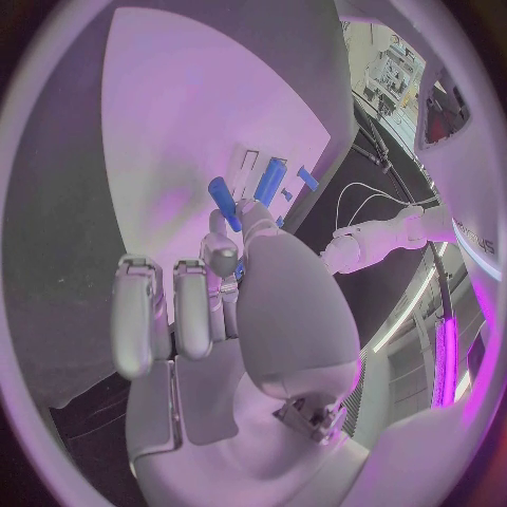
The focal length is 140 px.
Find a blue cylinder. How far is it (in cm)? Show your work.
Position in the image: (270, 180)
Endpoints: (262, 176), (279, 185)
Apparent span = √((279 - 262)² + (185 - 176)²) = 19 px
Physical span ≈ 2.3 cm
Depth = focal length × physical span / apparent span = 140 × 2.3 / 19 = 16.9 cm
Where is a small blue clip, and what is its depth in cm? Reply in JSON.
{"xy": [308, 177], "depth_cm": 23.3}
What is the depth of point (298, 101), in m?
0.130
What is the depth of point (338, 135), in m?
0.290
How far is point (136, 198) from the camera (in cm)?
8.4
